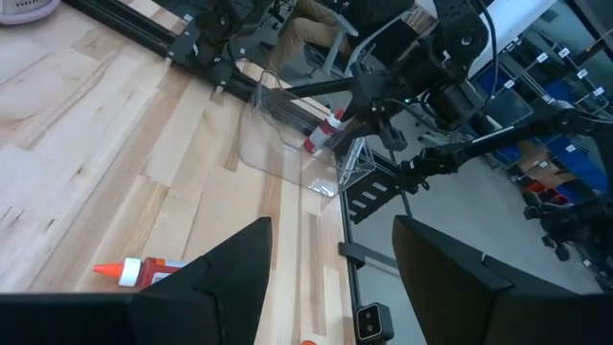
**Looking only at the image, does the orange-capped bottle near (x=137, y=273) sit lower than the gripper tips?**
yes

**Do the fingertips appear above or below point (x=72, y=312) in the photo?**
above

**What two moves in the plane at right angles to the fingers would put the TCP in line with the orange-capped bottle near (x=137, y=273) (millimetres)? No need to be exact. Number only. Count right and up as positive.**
[-186, -146]

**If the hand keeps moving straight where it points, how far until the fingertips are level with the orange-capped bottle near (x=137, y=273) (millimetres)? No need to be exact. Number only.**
165

